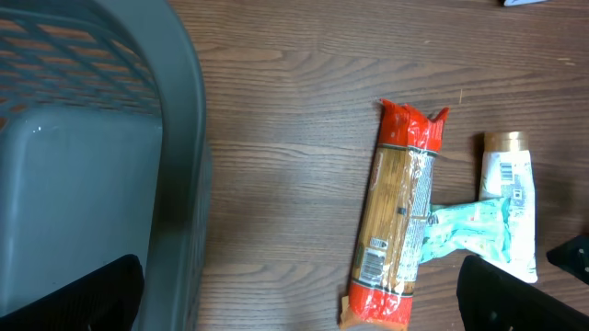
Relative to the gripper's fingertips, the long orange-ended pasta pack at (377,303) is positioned 0.105 meters right, 0.251 meters down and 0.192 meters forward.
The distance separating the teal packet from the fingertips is 0.368 meters.
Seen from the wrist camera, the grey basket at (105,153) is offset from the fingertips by 0.229 meters left.
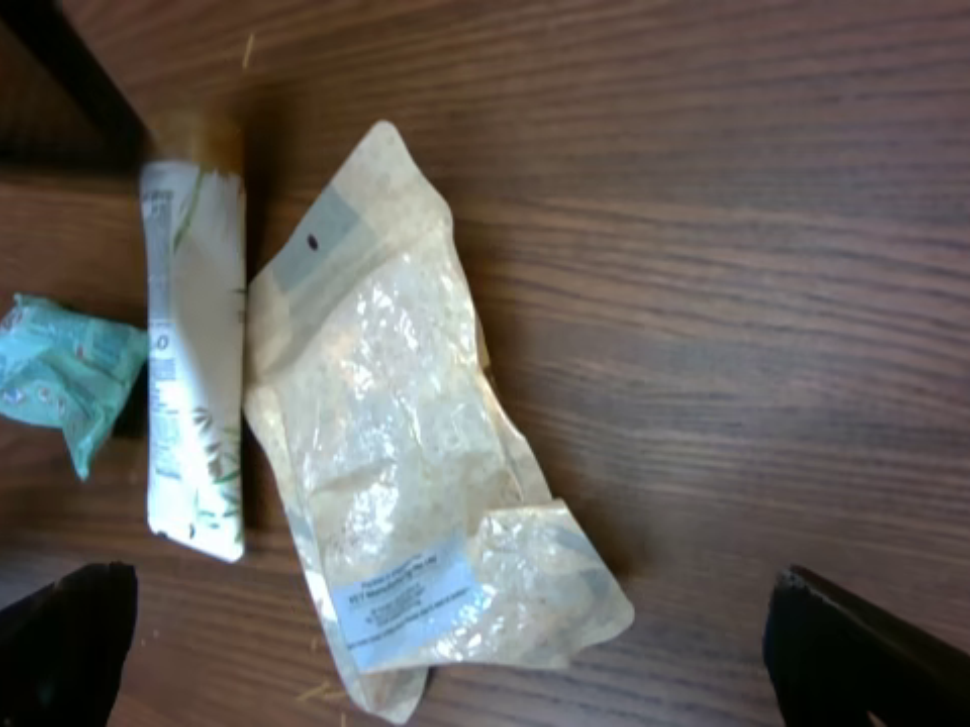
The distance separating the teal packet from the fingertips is 0.338 meters.
